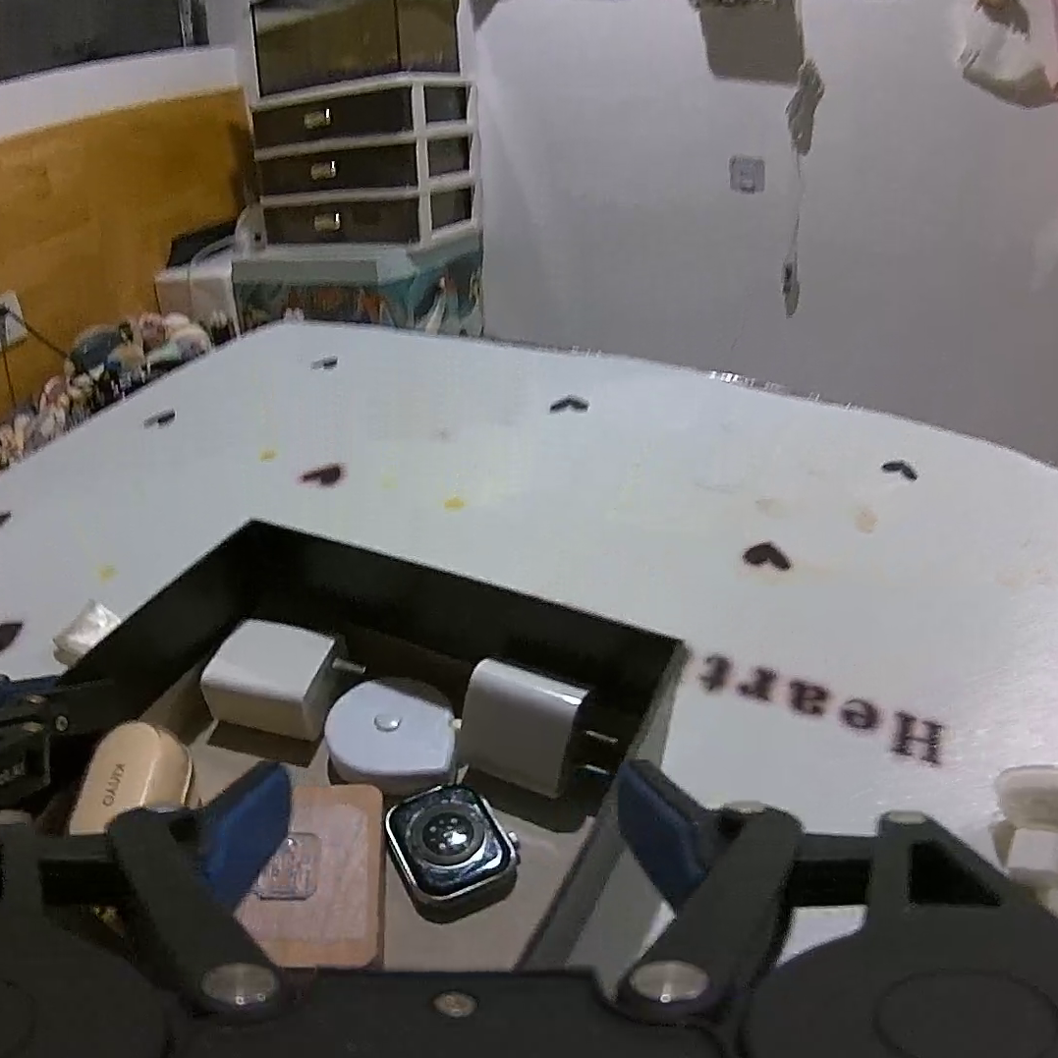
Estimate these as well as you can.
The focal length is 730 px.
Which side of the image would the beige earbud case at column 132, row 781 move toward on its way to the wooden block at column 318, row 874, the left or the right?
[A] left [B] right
B
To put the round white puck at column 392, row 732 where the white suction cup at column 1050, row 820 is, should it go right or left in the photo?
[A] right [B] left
A
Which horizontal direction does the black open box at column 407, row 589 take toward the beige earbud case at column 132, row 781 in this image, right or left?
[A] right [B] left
B
